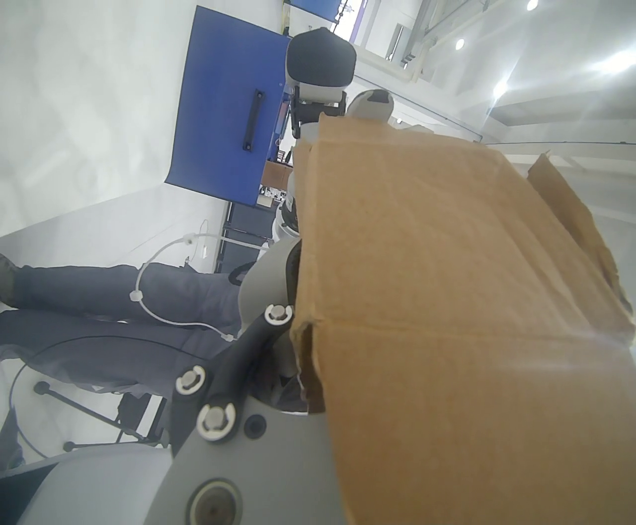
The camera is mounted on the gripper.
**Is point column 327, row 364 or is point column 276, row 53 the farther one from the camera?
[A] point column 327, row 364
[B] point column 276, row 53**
B

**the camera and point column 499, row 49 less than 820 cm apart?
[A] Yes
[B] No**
A

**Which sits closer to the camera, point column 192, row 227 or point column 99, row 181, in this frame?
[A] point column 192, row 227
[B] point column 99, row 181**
B

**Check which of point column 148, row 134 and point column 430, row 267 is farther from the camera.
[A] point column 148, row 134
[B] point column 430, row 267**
A

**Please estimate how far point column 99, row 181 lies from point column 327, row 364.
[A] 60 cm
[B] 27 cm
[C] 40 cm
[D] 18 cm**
C

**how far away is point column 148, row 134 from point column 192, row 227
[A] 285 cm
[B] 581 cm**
A

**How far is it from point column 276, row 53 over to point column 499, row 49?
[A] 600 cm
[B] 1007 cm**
A

